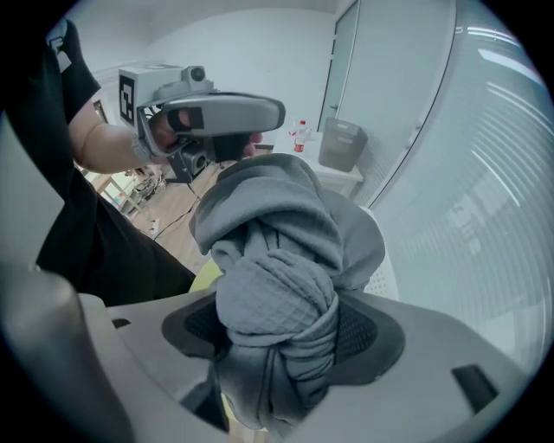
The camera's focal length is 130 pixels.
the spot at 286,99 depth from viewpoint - 159cm
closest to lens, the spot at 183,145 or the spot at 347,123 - the spot at 183,145
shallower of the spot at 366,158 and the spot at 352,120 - the spot at 366,158
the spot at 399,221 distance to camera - 47cm
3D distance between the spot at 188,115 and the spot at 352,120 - 127cm
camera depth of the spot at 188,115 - 8cm
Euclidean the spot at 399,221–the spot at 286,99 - 223cm
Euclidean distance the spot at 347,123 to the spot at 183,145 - 104cm
